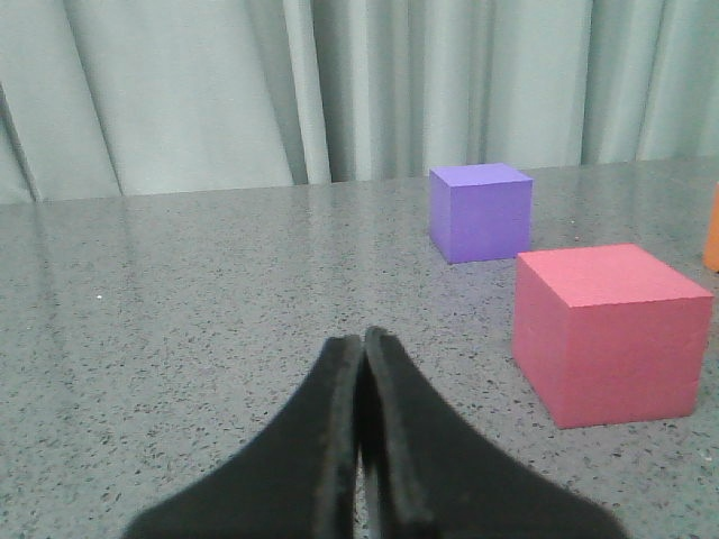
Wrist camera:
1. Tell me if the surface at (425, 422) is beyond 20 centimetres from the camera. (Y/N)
N
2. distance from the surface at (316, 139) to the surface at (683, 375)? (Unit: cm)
distance from the surface at (316, 139) to the surface at (683, 375) is roughly 48.4 centimetres
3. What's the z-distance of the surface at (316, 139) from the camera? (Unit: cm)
The depth of the surface at (316, 139) is 64.3 centimetres.
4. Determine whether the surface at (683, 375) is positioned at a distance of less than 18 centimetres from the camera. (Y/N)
N
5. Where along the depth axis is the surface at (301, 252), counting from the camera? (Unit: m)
From the viewpoint of this photo, the surface at (301, 252) is 0.447 metres away.
